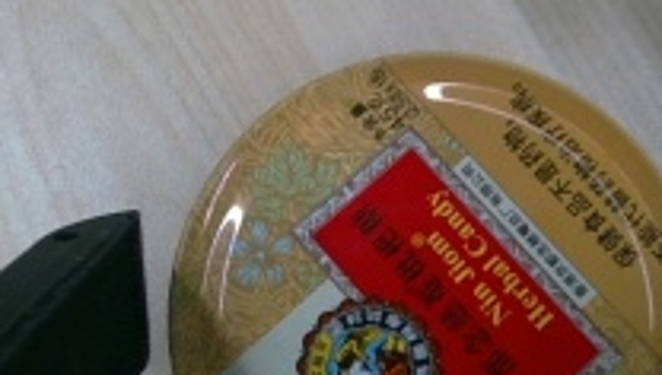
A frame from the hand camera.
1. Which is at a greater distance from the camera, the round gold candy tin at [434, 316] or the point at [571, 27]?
The point at [571, 27]
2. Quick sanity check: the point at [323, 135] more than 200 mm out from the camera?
Nope
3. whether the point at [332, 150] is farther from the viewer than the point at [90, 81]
Nope
